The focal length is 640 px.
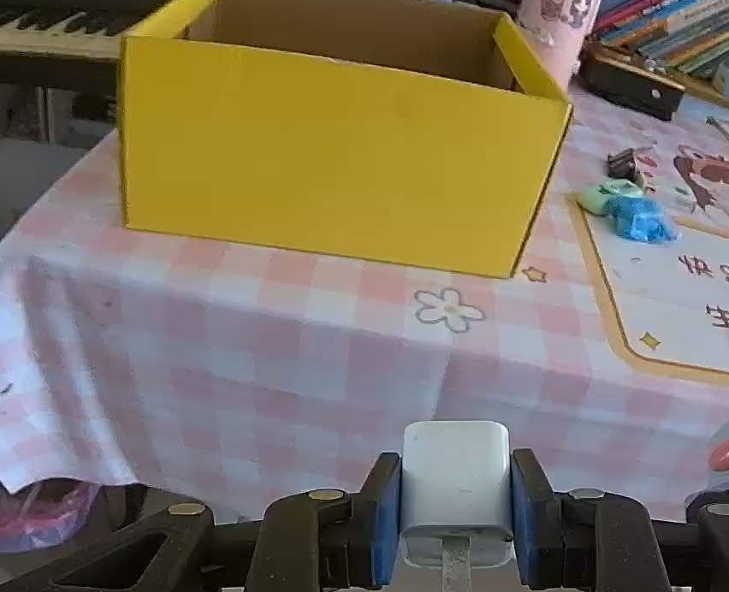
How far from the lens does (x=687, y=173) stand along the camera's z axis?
602 millimetres

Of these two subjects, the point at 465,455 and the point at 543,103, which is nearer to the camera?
the point at 465,455

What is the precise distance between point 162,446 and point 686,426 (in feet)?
1.11

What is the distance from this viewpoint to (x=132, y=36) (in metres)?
0.29

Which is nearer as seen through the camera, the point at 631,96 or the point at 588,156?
the point at 588,156

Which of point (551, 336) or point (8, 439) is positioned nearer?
point (551, 336)

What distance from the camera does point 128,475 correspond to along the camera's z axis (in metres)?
0.47

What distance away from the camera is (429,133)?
1.054ft

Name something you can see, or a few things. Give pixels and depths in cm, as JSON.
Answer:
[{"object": "table", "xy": [253, 355], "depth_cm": 34.7}, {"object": "box", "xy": [330, 150], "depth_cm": 32.9}, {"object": "charger", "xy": [456, 492], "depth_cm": 12.1}]

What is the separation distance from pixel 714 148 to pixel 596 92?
16.6cm

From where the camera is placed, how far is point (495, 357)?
1.078ft

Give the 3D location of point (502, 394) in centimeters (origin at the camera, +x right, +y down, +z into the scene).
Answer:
(7.4, 5.4, 33.8)

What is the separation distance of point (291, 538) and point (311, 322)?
245 millimetres

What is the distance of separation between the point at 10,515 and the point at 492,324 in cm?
61.0

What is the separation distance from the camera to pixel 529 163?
0.33 m

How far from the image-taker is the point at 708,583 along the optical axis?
76mm

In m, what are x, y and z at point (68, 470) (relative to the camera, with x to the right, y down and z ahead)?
(-0.244, 0.137, 0.465)

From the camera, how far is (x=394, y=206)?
350 mm
